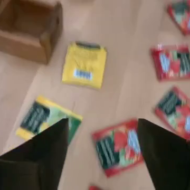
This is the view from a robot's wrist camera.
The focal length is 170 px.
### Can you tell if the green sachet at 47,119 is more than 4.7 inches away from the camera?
Yes.

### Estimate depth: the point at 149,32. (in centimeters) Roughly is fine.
Approximately 33 centimeters.

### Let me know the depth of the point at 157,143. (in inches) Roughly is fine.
Approximately 3 inches.

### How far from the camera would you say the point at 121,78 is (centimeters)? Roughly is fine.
Approximately 29 centimeters.

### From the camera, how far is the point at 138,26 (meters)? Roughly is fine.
Approximately 0.33 meters.

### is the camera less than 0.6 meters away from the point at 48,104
Yes.

